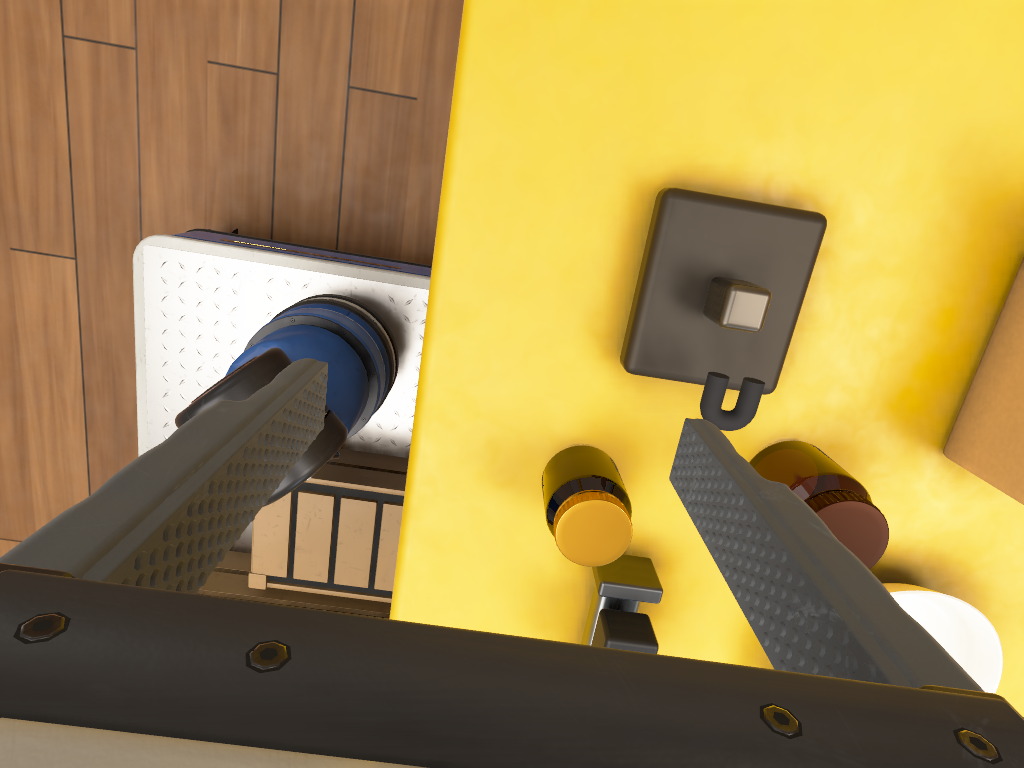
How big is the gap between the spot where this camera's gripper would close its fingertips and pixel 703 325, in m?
0.353

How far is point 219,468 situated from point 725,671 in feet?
0.334

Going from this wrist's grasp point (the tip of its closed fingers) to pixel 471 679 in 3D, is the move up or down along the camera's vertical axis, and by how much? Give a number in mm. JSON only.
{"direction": "down", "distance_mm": 20}

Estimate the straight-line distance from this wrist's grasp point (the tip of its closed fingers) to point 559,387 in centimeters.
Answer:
36.2

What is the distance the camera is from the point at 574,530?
19.68 inches

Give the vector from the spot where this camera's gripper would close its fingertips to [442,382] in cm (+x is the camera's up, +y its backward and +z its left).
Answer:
(1.5, -35.6, 6.2)

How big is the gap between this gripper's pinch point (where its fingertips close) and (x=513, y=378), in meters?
0.356

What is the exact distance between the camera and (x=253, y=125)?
3.793 feet

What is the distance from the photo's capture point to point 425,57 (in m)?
1.123

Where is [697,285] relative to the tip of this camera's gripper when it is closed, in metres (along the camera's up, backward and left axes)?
(0.095, -0.295, -0.157)

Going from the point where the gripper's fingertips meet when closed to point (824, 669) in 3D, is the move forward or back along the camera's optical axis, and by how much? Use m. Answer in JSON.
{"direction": "back", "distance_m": 0.096}

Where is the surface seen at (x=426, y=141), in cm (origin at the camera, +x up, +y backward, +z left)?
(46.8, -116.8, 16.5)

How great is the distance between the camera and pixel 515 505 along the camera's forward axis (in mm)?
605

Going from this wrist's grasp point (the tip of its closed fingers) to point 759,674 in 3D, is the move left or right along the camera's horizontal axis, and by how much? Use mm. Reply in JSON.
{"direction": "right", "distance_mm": 34}

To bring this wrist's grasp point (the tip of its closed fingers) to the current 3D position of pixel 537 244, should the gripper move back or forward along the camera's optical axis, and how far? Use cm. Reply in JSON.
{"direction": "forward", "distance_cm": 31.8}

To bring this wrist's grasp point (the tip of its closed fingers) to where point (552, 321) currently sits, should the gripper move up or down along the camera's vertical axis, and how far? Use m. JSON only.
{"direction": "up", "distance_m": 0.070}

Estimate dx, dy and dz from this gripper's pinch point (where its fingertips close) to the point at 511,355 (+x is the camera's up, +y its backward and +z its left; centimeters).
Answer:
(3.9, -34.9, -0.2)

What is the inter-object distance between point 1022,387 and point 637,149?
0.381 m

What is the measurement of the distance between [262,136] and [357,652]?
129.0 cm

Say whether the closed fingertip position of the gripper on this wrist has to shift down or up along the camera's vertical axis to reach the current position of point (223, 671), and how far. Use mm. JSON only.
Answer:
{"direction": "down", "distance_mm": 17}
